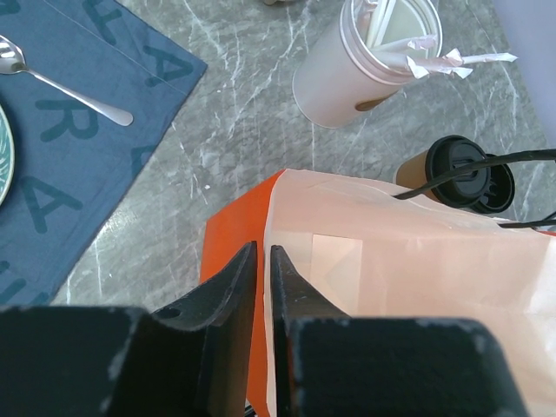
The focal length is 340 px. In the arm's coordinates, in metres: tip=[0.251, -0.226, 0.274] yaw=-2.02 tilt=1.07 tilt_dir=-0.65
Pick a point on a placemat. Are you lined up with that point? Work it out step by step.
Placemat: at (78, 161)
Spot straight below the gripper: (197, 257)
Error right in the image ≈ -0.130 m
Error up in the image ≈ 0.101 m
Image right, in the arm's axes = (cos(yaw), sin(yaw)) = (cos(-2.02), sin(-2.02)) = (-0.434, -0.901)
Image up, in the arm's axes = (-sin(yaw), cos(yaw)) = (0.901, -0.434)
Move = error right × image right + error up × image up = -0.130 × (-0.434, -0.901) + 0.101 × (0.901, -0.434) = (0.147, 0.073) m
Goal = tip + move = (0.251, -0.226) + (0.147, 0.073) = (0.398, -0.153) m
Length of the move = √(0.147² + 0.073²) = 0.164 m
Lined up (within 0.02 m)? 0.164 ≥ 0.02, so no
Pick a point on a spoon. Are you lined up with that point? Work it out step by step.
Spoon: at (12, 60)
Spot straight below the gripper: (197, 257)
Error right in the image ≈ -0.196 m
Error up in the image ≈ 0.197 m
Image right, in the arm's axes = (cos(yaw), sin(yaw)) = (cos(-2.02), sin(-2.02)) = (-0.434, -0.901)
Image up, in the arm's axes = (-sin(yaw), cos(yaw)) = (0.901, -0.434)
Move = error right × image right + error up × image up = -0.196 × (-0.434, -0.901) + 0.197 × (0.901, -0.434) = (0.263, 0.091) m
Goal = tip + move = (0.251, -0.226) + (0.263, 0.091) = (0.514, -0.135) m
Length of the move = √(0.263² + 0.091²) = 0.278 m
Lined up (within 0.02 m)? 0.278 ≥ 0.02, so no
